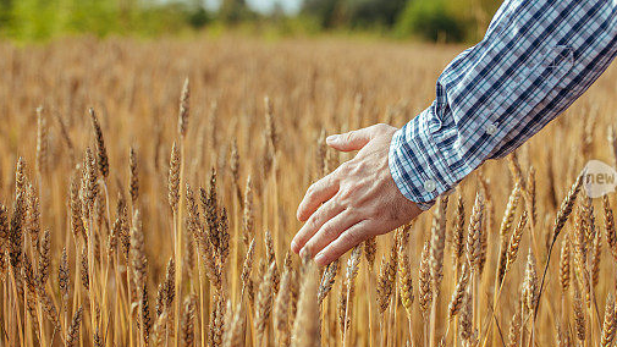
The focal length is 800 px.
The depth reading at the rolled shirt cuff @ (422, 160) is 34.3 inches.
